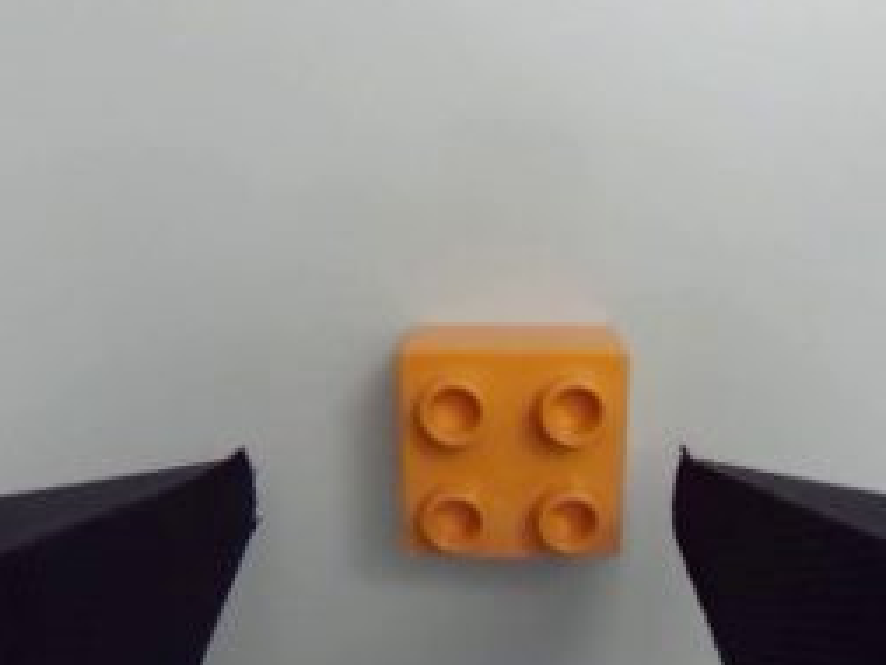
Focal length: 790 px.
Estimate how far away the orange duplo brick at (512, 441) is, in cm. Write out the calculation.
True size ≈ 3.1 cm
Opposite edges: (400, 441), (625, 441)
Size in pixels = 625 - 400 = 225 px
Distance = focal length × true size / size in pixels = 790 × 3.1 / 225 = 10.9 cm
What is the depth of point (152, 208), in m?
0.13
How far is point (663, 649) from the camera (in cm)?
13.1
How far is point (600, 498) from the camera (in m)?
0.11
